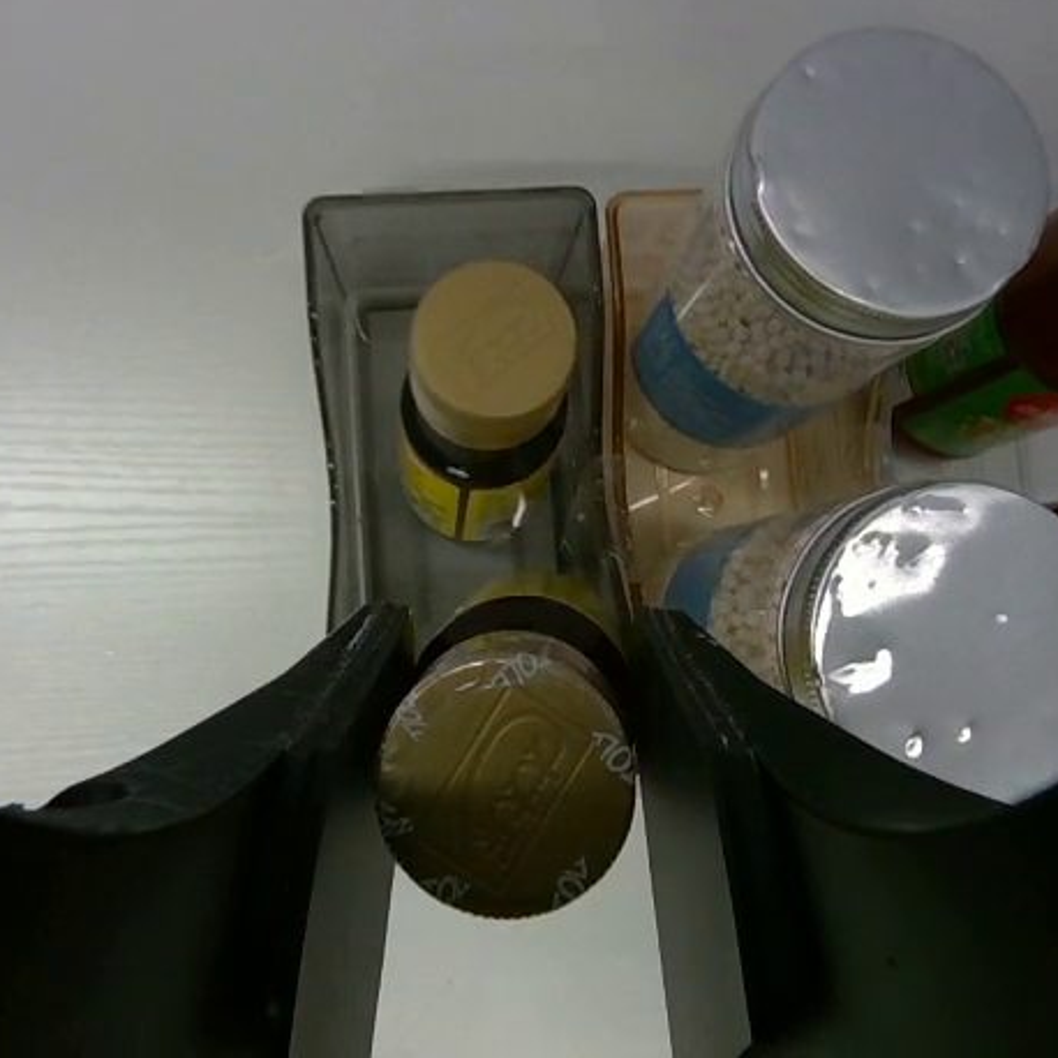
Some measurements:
Prompt: What does the small brown bottle measure across (centimetres)?
Response: 2.4 centimeters

